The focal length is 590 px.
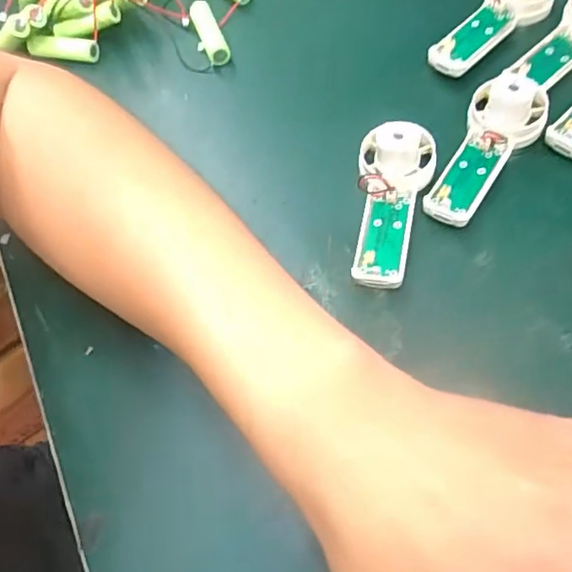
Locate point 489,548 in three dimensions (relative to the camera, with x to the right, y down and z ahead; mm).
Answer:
(58, 74, 166)

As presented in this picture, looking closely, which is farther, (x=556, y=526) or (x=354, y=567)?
(x=354, y=567)

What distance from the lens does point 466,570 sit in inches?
6.60

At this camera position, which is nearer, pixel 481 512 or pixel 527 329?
pixel 481 512

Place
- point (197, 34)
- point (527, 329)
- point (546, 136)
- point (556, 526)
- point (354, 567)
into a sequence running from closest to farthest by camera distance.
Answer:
point (556, 526)
point (354, 567)
point (527, 329)
point (546, 136)
point (197, 34)

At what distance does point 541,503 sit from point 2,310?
0.549m

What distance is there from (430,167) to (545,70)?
0.324 ft

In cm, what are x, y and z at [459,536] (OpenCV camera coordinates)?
(5.0, 7.2, 16.9)

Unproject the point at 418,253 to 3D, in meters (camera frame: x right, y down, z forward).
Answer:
(0.066, -0.016, 0.292)

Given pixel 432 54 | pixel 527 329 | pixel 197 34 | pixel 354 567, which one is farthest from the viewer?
pixel 197 34

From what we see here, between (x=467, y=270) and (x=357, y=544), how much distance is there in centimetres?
15.3

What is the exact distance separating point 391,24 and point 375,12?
0.052ft

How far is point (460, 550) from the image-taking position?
0.169 m

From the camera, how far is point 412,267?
289 millimetres

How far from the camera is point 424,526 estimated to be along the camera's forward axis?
0.568ft

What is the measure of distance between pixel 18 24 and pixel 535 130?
322 millimetres

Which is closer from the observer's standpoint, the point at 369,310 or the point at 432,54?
the point at 369,310

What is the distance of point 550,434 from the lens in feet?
0.629

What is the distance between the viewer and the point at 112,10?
1.273 feet

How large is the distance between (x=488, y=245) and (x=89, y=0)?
296 mm

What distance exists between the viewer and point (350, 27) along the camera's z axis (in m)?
0.414

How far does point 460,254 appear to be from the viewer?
29.2cm

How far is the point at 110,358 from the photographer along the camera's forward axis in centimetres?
29.8
